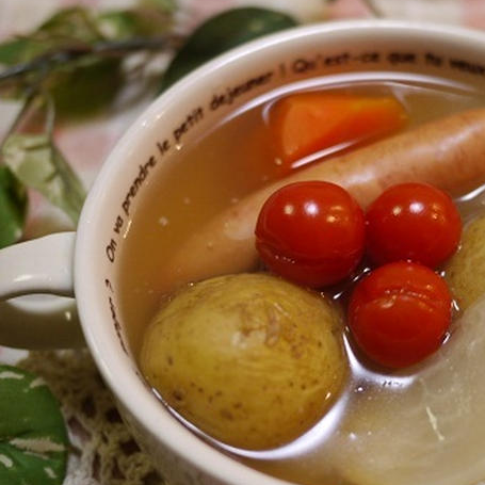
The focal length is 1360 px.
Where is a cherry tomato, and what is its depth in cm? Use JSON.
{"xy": [311, 232], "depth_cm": 28.8}
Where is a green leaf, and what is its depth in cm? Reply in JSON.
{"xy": [223, 37], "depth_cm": 37.4}
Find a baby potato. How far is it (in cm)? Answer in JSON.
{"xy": [246, 358], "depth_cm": 27.3}
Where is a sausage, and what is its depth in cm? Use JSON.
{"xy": [365, 178], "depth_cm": 32.1}
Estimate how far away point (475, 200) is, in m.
0.328
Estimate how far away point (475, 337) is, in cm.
28.3
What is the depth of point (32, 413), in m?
0.303
